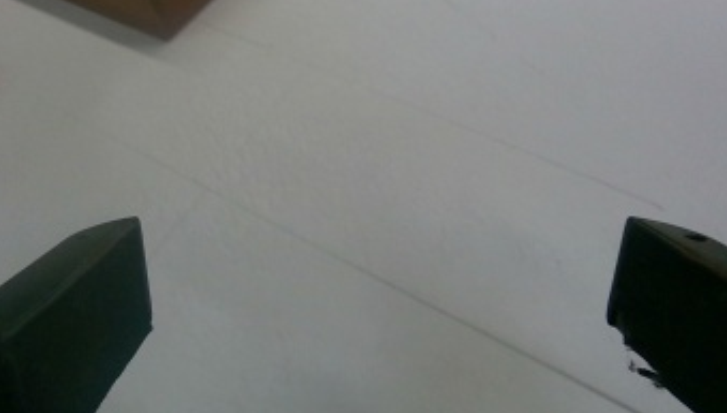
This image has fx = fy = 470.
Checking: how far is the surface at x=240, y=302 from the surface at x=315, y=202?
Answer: 57 mm
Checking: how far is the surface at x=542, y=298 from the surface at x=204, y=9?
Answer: 249 mm
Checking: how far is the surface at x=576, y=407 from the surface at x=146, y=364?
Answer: 165 mm
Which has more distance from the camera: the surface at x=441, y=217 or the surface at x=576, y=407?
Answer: The surface at x=441, y=217
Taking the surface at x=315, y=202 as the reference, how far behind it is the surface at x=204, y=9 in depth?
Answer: 63 mm
